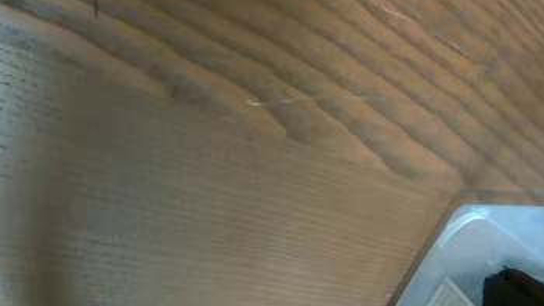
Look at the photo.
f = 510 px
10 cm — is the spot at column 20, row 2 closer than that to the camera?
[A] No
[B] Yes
[A]
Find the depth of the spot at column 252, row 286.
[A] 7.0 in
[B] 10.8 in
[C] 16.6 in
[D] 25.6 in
[B]
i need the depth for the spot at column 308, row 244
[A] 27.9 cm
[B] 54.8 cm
[A]
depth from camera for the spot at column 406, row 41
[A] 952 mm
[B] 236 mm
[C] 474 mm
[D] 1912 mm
[B]
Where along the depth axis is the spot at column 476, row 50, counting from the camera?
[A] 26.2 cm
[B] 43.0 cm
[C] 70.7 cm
[A]
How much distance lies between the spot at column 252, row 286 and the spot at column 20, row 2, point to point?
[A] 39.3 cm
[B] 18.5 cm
[B]
